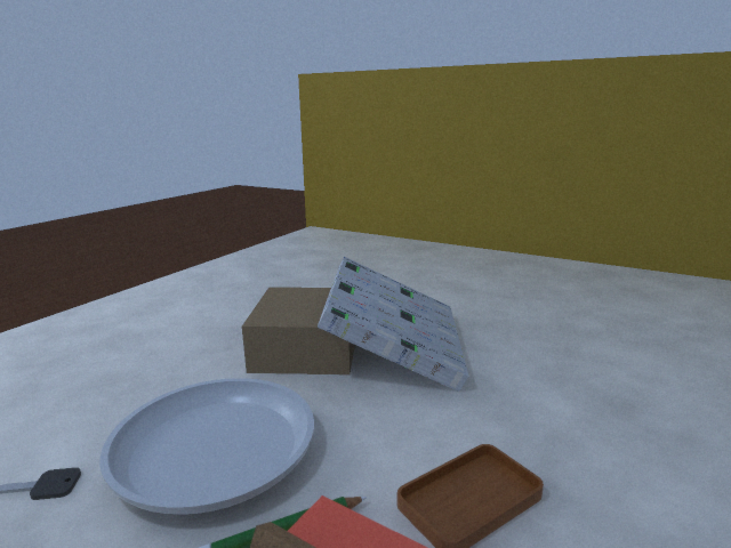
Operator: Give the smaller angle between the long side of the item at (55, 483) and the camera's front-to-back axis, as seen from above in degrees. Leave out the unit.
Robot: 83
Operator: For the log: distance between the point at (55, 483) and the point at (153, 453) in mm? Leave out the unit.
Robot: 64
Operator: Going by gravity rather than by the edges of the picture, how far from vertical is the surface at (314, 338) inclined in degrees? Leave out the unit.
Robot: 0
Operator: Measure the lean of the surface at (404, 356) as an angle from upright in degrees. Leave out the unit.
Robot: 0
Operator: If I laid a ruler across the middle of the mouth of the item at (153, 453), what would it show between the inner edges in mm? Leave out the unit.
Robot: 142
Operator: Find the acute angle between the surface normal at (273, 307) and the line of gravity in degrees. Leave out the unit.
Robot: 0
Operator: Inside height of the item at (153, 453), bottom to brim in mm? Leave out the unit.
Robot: 15
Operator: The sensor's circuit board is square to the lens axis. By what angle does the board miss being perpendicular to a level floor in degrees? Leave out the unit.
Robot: 19
